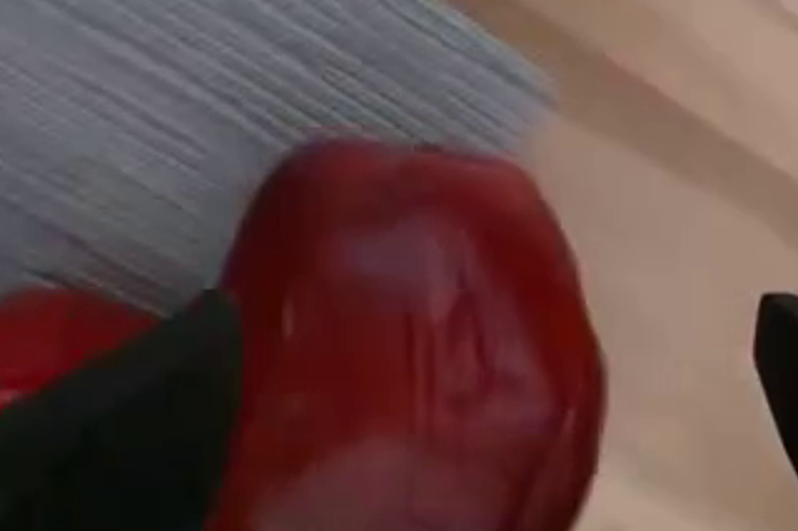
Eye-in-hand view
### The dark red fruit @ (417,437) right of the gripper?
No.

